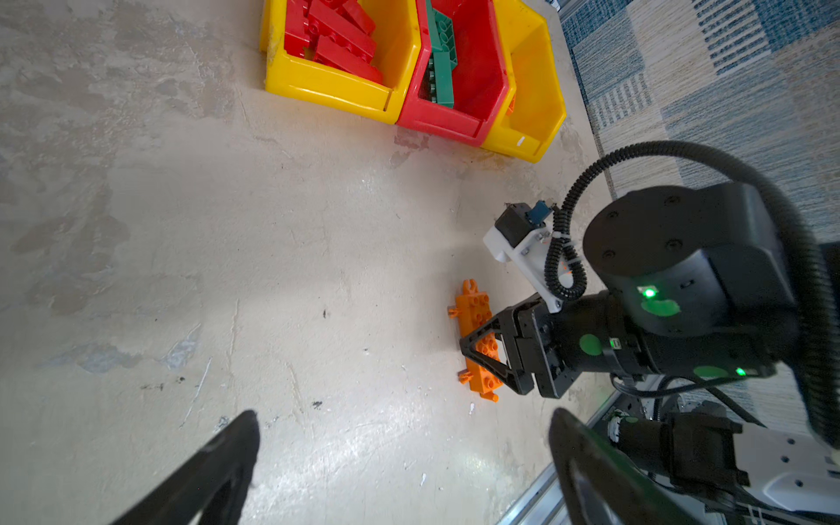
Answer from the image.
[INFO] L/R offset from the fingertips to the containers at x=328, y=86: left by 2.3 inches
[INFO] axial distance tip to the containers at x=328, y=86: 8.6 inches
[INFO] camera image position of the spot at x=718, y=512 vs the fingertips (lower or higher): lower
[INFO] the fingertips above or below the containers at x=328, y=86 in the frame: below
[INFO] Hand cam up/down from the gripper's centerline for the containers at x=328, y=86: up
